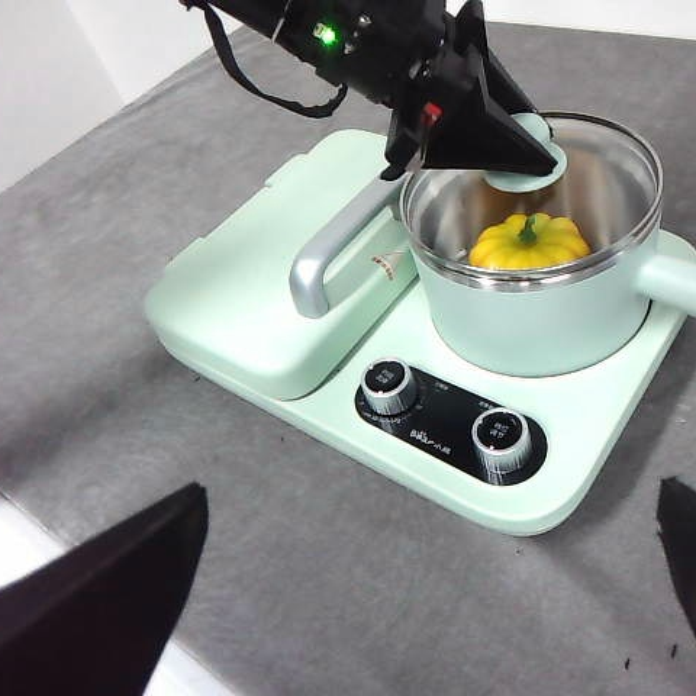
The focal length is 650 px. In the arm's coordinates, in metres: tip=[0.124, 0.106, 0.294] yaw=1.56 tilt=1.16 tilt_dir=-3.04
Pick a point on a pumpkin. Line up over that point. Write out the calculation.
Pumpkin: pixel (529, 241)
Going straight down, the gripper lands: below the image
Error right in the image ≈ 0.025 m
Error up in the image ≈ 0.280 m
Image right, in the arm's axes = (cos(yaw), sin(yaw)) = (cos(1.56), sin(1.56)) = (0.011, 1.000)
Image up, in the arm's axes = (-sin(yaw), cos(yaw)) = (-1.000, 0.011)
Move = error right · image right + error up · image up = 0.025 · (0.011, 1.000) + 0.280 · (-1.000, 0.011) = (-0.280, 0.028) m
New position = tip + move = (0.124, 0.106) + (-0.280, 0.028) = (-0.156, 0.134) m
Distance to move = √((-0.280)² + 0.028²) = 0.281 m
Lined up to begin with (within 0.02 m)? 0.281 ≥ 0.02, so no
